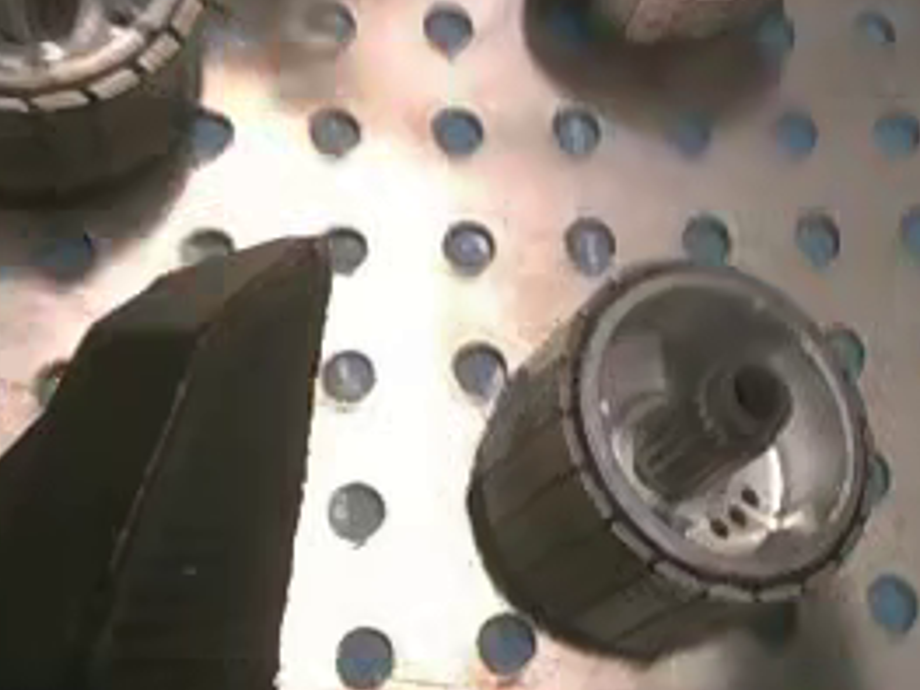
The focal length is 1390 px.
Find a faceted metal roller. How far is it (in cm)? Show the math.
Pixel: (673, 467)
Edge pixels: (525, 609), (818, 333)
Span in pixels = √((818 - 525)² + (609 - 333)²) = 403 px
Actual span ≈ 4.3 cm
Distance = focal length · actual span / span in pixels = 1390 · 4.3 / 403 = 14.8 cm
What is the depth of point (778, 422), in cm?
13.3
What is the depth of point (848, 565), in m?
0.159
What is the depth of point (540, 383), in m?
0.142
